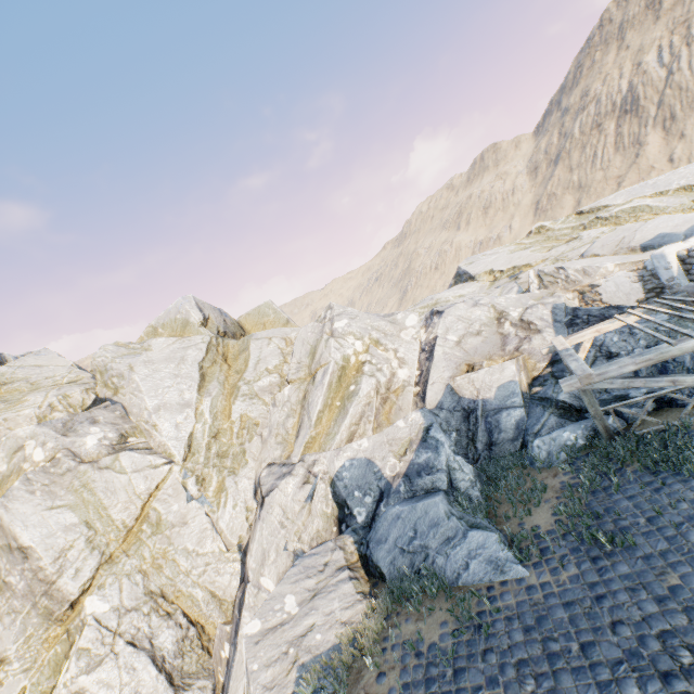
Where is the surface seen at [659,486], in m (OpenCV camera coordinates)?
(6.36, 2.83, 7.06)

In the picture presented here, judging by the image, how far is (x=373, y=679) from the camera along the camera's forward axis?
246 inches

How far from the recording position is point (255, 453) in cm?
1603

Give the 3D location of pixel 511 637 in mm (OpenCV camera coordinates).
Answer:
(2726, 4813, 5758)

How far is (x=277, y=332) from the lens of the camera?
20.5m

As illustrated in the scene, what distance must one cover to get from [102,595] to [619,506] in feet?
56.2

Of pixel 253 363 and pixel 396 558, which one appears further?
pixel 253 363

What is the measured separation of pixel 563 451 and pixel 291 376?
1160cm

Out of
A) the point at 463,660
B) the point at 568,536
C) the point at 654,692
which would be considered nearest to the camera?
the point at 654,692

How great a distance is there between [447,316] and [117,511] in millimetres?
16303

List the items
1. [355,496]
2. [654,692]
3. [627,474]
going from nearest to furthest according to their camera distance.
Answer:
[654,692] → [627,474] → [355,496]

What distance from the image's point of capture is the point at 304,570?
9.19m

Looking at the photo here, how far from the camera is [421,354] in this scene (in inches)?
623

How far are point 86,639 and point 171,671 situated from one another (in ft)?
10.7

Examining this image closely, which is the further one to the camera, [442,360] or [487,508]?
[442,360]

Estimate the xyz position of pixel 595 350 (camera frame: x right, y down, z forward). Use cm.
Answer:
(786, 12, 1096)

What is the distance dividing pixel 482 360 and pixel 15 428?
2234cm

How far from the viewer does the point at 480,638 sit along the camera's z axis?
19.7 feet

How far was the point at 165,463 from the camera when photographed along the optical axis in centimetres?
1528

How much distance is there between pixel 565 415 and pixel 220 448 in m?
14.2

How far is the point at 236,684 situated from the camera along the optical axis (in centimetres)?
1054

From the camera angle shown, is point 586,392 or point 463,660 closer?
point 463,660

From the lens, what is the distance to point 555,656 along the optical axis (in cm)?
518
